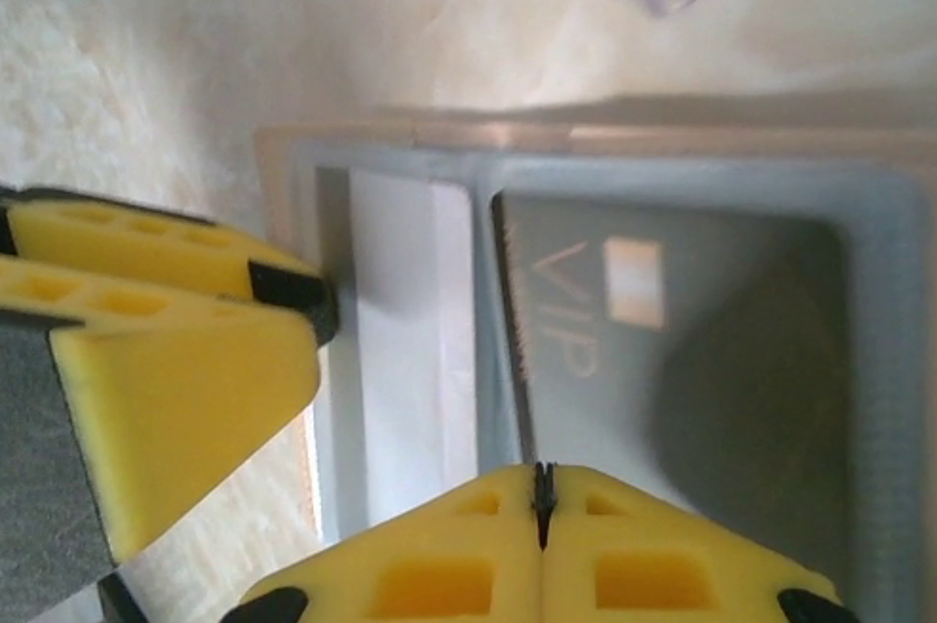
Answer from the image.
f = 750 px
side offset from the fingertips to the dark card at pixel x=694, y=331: Right: 0.02 meters.
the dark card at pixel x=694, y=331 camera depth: 0.10 meters.
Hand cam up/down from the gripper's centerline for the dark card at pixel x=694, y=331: Up.
